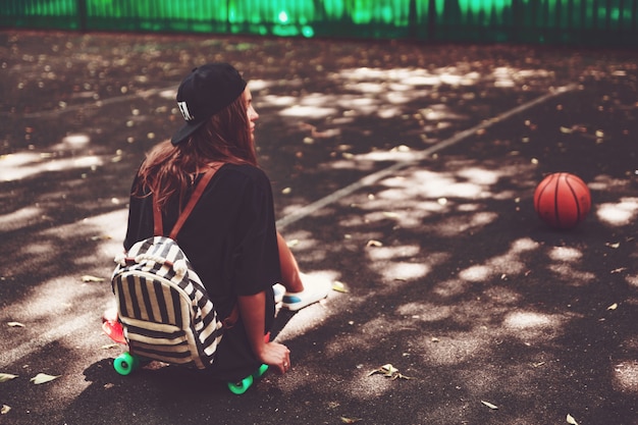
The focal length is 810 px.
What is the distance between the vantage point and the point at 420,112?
10938mm

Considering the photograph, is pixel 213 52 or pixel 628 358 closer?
pixel 628 358

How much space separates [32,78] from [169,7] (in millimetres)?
7502

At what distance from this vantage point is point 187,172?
3.68 meters

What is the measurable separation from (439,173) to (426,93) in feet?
15.8

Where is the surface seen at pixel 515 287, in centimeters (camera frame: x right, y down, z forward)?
(124, 48, 511)

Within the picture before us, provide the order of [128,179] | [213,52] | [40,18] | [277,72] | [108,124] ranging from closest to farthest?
[128,179] → [108,124] → [277,72] → [213,52] → [40,18]

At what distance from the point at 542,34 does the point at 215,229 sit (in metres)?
15.2

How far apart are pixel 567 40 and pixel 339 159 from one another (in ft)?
34.7

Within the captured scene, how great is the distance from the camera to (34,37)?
21.6 m

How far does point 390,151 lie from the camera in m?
8.75

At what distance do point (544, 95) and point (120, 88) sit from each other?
6753 millimetres

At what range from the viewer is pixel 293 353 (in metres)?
4.35

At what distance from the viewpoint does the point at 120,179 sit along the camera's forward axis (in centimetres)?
770

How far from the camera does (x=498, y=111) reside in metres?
10.8

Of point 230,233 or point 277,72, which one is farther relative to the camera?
point 277,72

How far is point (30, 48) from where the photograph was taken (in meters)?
19.1

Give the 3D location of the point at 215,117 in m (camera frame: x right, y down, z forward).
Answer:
(-0.47, -0.43, 3.69)

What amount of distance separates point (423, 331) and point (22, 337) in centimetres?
224

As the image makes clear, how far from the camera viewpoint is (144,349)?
3.72 m

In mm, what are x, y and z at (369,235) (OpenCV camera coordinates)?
(384, 178, 6125)

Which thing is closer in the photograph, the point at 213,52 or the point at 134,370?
the point at 134,370

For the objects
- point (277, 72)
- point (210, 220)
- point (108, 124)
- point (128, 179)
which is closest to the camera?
point (210, 220)
